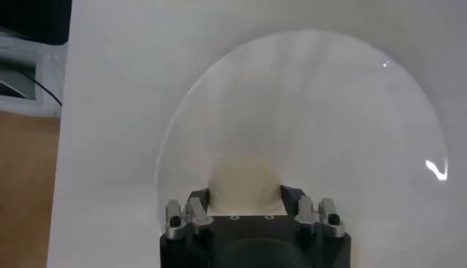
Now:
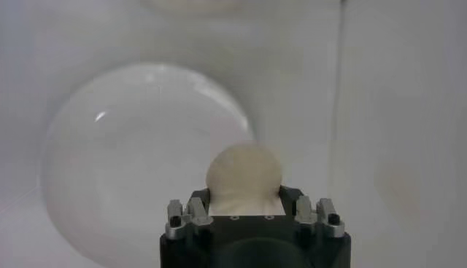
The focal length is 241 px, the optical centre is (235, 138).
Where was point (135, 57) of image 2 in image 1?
[278, 25]
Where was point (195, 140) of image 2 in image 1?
[354, 147]
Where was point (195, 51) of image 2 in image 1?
[360, 16]
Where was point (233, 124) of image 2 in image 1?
[413, 127]
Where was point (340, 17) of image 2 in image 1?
out of view
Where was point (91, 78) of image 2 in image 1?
[221, 54]
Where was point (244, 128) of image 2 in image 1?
[431, 133]
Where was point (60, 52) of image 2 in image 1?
[185, 18]
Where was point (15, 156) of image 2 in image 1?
[126, 157]
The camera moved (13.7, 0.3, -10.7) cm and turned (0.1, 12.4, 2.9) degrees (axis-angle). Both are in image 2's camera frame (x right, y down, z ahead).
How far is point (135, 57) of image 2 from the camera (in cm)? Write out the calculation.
Same point in image 1: (278, 25)
Lens distortion: small
Without the rotation = (278, 25) rotated by (-0.1, -12.4, -2.9) degrees = (220, 26)
Parallax in x = 220 - 135 = 85 px
Pixels from centre = 220 - 235 = -15 px
Depth = (focal length * move right - pixels from centre * move ahead) / parallax = (241 * 13.7 - (-15) * (-10.7)) / 85 = (3301.7 - 160.5) / 85 = 3141.2 / 85 = 37.0 cm
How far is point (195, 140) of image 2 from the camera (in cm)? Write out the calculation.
Same point in image 1: (354, 147)
Lens distortion: small
Without the rotation = (354, 147) rotated by (-0.1, -12.4, -2.9) degrees = (295, 142)
Parallax in x = 295 - 195 = 100 px
Pixels from centre = 295 - 235 = 60 px
Depth = (focal length * move right - pixels from centre * move ahead) / parallax = (241 * 13.7 - 60 * (-10.7)) / 100 = (3301.7 - (-642)) / 100 = 3943.7 / 100 = 39.4 cm
